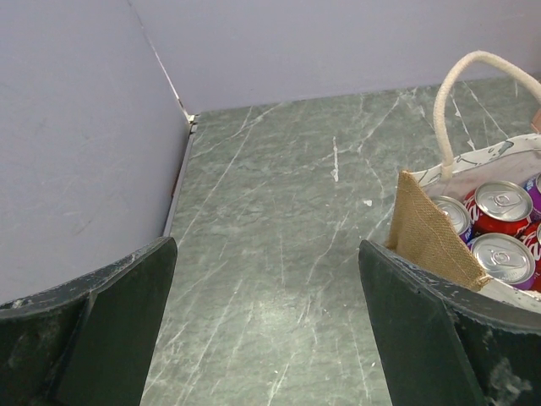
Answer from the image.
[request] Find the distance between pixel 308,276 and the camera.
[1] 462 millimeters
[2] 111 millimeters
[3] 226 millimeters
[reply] [1] 462 millimeters
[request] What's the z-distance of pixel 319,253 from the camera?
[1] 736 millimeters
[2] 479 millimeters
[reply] [2] 479 millimeters
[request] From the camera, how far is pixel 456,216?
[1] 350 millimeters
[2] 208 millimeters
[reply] [1] 350 millimeters
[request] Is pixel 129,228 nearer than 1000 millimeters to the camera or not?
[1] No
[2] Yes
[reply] [2] Yes
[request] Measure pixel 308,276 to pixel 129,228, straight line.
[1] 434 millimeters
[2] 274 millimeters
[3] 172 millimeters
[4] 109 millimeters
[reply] [2] 274 millimeters
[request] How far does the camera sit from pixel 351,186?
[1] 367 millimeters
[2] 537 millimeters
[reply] [2] 537 millimeters
